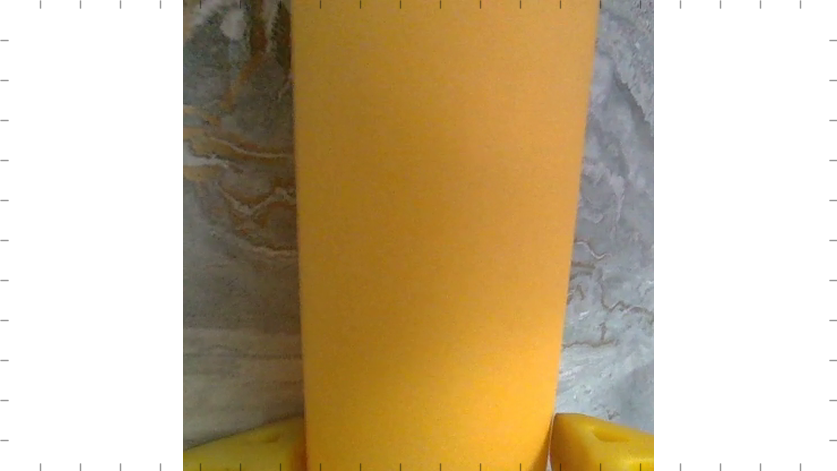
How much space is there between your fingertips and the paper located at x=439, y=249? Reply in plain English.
The paper located at x=439, y=249 lies roughly 49 millimetres from the fingertips.

